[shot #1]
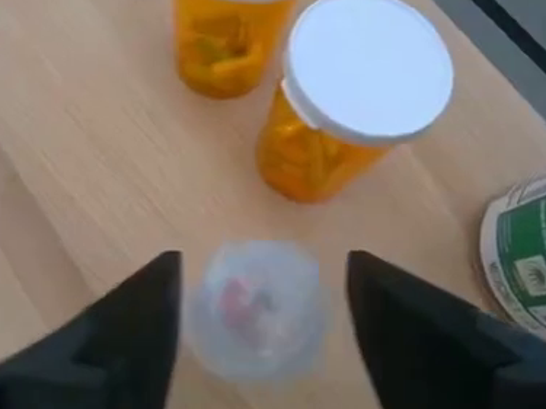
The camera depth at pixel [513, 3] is 132 cm.
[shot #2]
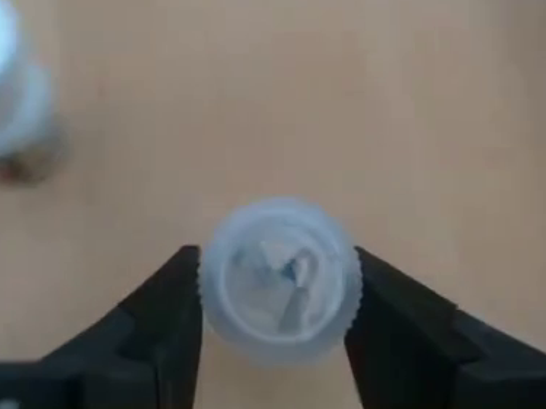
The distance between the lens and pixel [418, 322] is 8 cm.
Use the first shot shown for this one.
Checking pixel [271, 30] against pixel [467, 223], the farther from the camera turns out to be pixel [467, 223].
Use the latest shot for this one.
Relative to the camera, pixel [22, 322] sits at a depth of 14 cm.
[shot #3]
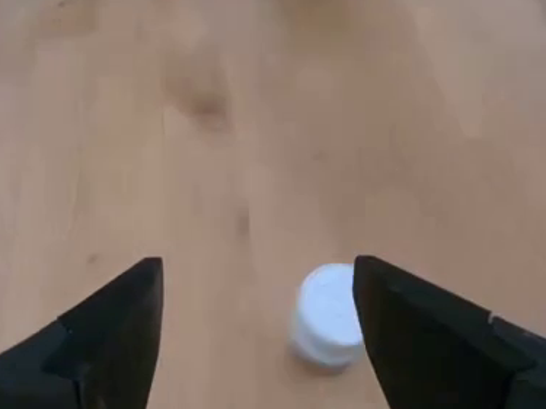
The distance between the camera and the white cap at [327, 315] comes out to 18 cm.
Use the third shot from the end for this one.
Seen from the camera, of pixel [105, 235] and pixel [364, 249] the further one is pixel [364, 249].
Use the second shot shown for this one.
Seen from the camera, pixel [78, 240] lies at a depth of 15 cm.
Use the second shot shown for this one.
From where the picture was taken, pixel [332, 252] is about 9 cm away.
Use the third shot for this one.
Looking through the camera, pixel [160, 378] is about 23 cm away.
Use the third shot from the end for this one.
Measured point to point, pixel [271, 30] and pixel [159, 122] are 5 cm apart.
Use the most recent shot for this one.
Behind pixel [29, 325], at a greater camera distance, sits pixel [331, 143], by 6 cm.
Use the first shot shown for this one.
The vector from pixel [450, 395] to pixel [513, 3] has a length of 149 cm.
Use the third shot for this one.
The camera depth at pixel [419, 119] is 31 cm.
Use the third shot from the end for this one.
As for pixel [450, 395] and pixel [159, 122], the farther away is pixel [159, 122].
